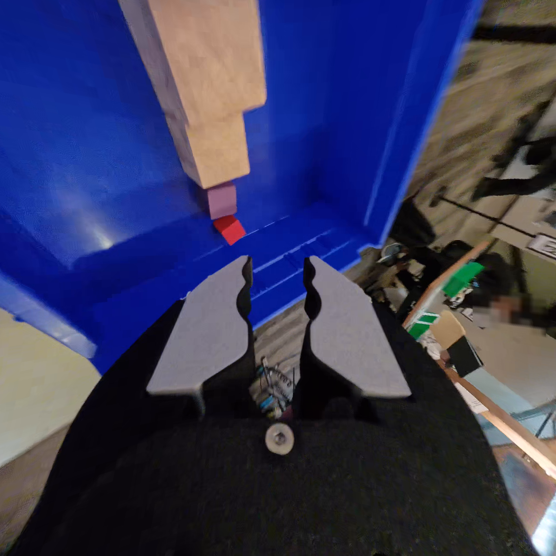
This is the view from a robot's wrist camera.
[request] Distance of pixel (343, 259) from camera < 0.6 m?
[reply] yes
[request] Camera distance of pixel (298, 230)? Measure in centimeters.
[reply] 27.6 cm
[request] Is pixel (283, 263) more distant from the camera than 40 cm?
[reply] no
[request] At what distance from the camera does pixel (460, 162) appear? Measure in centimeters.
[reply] 235.0 cm
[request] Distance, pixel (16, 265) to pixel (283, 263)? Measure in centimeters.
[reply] 19.3 cm
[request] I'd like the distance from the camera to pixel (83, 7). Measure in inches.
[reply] 4.5 in
